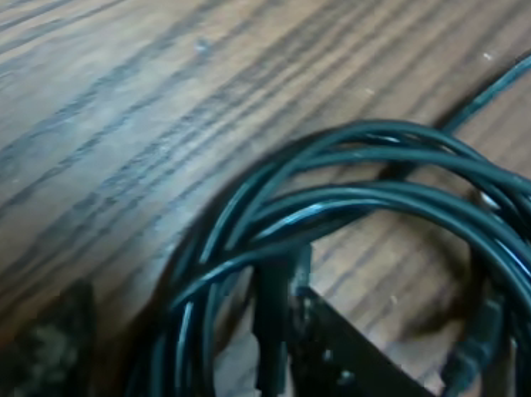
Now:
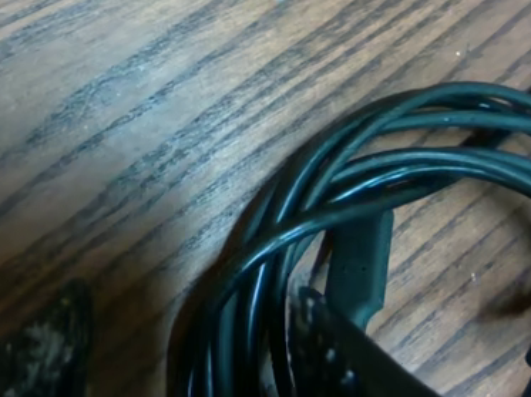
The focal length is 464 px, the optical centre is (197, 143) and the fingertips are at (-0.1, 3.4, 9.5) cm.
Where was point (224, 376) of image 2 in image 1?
out of view
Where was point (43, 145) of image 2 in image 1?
out of view
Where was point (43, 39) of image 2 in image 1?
out of view
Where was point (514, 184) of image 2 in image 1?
[421, 213]
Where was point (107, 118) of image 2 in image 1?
[36, 172]
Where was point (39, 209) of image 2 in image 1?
out of view
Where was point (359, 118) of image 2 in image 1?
[278, 158]
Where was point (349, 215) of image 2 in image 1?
[270, 251]
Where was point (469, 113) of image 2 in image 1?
[378, 148]
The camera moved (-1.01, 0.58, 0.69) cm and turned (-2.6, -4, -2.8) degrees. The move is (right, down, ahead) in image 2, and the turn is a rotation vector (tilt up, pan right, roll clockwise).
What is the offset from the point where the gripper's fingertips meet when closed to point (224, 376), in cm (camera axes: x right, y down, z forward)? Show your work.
Same point in image 1: out of view, so can't triangulate
Depth ≈ 9.7 cm
Right of the camera = (x - centre x) · depth / focal length = (224 - 197) · 9.7 / 464 = 0.6 cm
Down from the camera = (y - centre y) · depth / focal length = (376 - 143) · 9.7 / 464 = 4.9 cm
Offset = (right, down, depth) - fingertips = (0.6, 4.9, 9.7) - (-0.1, 3.4, 9.5) = (0.7, 1.5, 0.2) cm
Between the fingers? maybe
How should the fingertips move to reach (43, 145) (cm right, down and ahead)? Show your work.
Same point in image 1: out of view, so can't triangulate
Depth ≈ 10.3 cm
Right of the camera = (x - centre x) · depth / focal length = (43 - 197) · 10.3 / 464 = -3.4 cm
Down from the camera = (y - centre y) · depth / focal length = (145 - 143) · 10.3 / 464 = 0.0 cm
Offset = (right, down, depth) - fingertips = (-3.4, 0.0, 10.3) - (-0.1, 3.4, 9.5) = (-3.3, -3.4, 0.8) cm
Between the fingers? no
